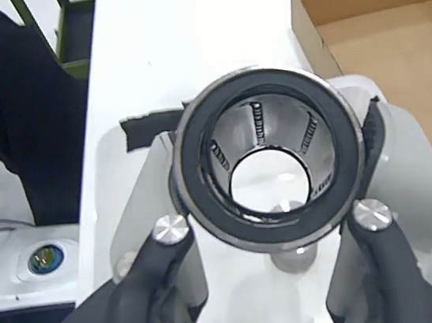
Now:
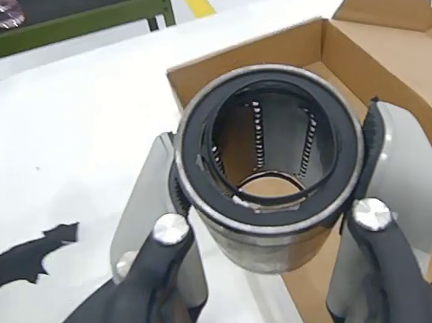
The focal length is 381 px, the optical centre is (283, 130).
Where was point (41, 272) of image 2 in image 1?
hidden
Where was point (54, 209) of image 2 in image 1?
[166, 100]
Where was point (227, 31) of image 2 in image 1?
out of view
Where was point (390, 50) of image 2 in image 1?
out of view
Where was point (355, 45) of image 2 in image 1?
out of view
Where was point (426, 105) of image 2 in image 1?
out of view
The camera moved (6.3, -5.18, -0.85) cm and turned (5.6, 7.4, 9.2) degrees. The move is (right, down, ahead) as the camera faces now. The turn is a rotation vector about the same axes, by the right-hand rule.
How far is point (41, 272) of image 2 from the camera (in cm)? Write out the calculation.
Match in image 1: hidden, so can't triangulate
Depth ~ 26.4 cm
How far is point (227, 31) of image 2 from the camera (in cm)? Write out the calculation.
Match in image 1: out of view, so can't triangulate
Depth ~ 58.8 cm
